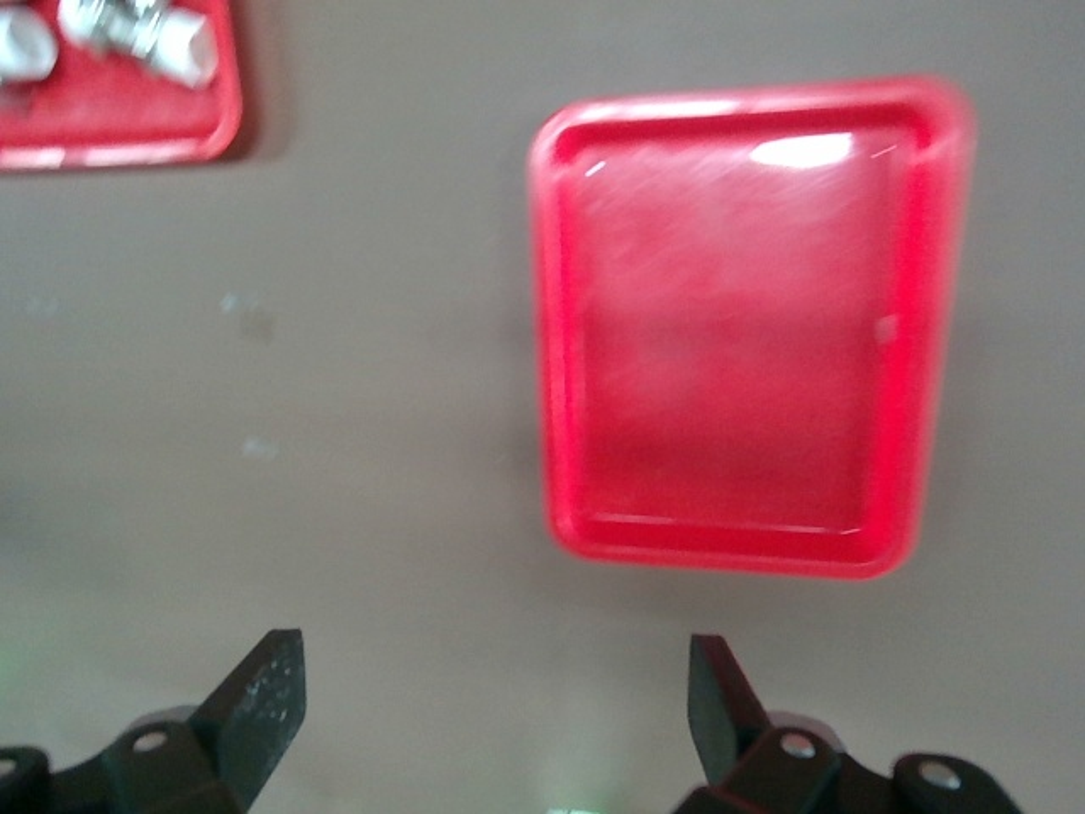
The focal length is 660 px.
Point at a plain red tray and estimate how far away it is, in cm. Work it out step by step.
Pixel: (748, 246)
Opposite edges: (751, 90), (751, 568)
Size in the image = 568 - 90 = 478 px
Real size ≈ 33.4 cm
Depth = focal length · real size / size in the image = 660 · 33.4 / 478 = 46.1 cm
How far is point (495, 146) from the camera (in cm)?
47.7
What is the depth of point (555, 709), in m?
0.611
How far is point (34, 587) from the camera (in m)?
0.721
